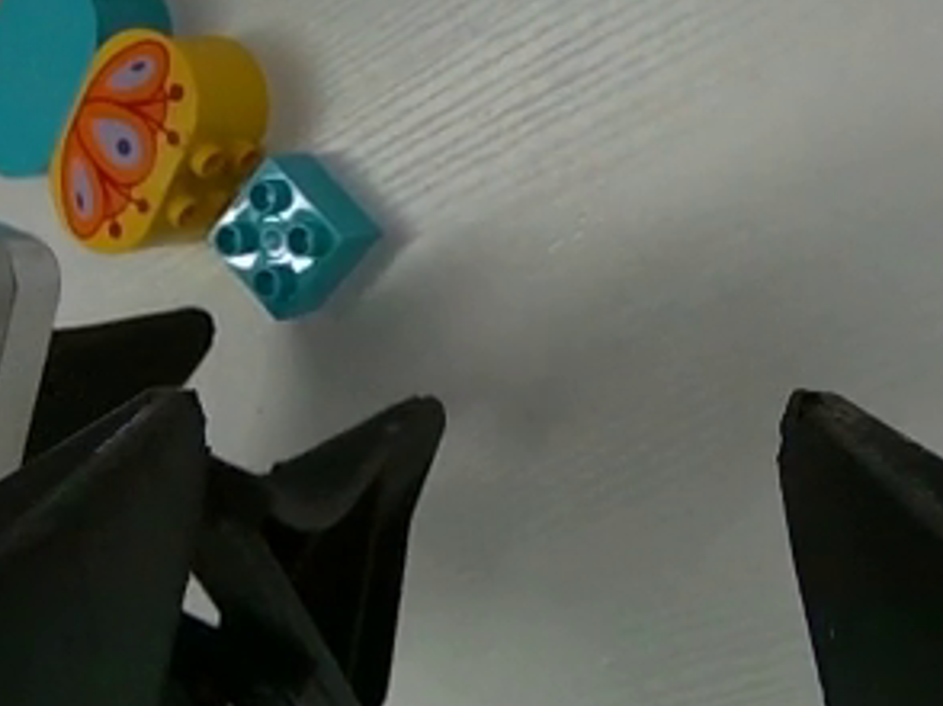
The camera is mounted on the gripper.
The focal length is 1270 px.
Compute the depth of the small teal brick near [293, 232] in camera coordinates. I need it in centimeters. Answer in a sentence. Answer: From the lens, the small teal brick near [293, 232] is about 32.3 centimeters away.
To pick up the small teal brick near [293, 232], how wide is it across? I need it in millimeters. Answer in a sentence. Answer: The true width of the small teal brick near [293, 232] is 35 millimeters.
